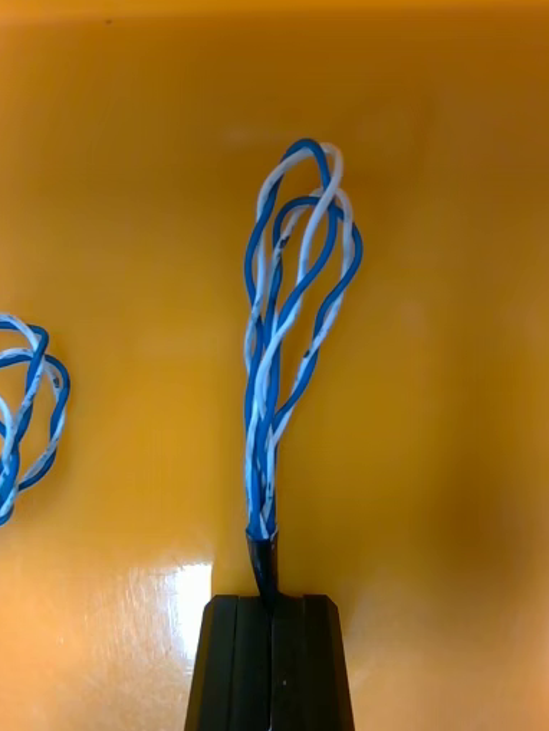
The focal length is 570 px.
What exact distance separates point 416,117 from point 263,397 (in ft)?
0.15

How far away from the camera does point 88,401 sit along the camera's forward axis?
91mm

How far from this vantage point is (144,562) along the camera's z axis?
10.0 cm

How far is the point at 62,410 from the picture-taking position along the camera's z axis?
0.296 feet

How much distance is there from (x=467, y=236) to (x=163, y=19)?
5.1cm

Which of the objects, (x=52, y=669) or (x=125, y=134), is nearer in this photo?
(x=125, y=134)

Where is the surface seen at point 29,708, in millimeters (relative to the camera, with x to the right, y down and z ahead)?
(-47, 66, 112)

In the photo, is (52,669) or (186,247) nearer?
(186,247)

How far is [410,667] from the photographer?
0.10m

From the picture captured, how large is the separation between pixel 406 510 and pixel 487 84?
66mm

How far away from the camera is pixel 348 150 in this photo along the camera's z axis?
77 millimetres

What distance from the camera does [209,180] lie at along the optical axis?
0.08m

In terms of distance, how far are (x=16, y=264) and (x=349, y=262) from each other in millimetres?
50

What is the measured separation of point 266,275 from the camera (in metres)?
0.08

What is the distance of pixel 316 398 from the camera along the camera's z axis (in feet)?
0.29

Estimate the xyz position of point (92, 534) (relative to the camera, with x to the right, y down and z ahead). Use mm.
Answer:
(-31, 29, 98)

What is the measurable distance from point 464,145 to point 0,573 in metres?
0.10

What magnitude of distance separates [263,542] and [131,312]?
0.04m

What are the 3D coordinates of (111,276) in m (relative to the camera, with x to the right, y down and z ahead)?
(-0.024, -0.013, 0.084)

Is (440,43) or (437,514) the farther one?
(437,514)

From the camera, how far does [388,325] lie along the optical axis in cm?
8.5
